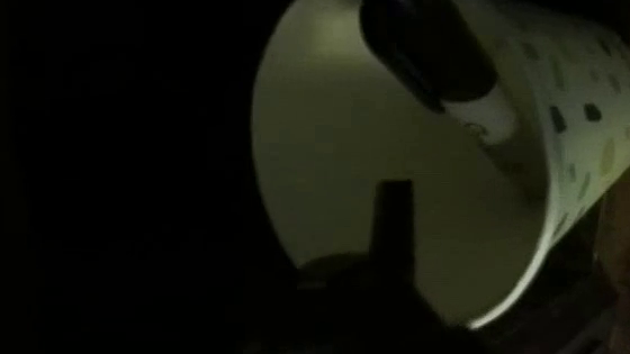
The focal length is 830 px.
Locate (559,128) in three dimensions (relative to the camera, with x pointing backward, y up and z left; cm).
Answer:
(-17.2, 1.0, -5.2)

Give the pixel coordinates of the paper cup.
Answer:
[360, 161]

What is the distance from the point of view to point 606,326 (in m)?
0.276

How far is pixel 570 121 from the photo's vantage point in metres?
0.178

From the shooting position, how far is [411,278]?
129 mm

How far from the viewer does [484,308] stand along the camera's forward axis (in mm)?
176

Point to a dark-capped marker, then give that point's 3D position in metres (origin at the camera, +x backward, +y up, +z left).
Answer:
[428, 42], at (-0.174, 0.029, -0.024)

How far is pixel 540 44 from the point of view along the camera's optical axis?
7.23 inches

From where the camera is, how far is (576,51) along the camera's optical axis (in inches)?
8.00

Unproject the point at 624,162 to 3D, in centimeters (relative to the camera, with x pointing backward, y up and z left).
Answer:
(-22.8, 0.4, -8.9)

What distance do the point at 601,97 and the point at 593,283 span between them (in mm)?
98

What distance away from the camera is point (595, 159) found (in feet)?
0.640

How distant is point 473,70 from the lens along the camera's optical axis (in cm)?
18.5
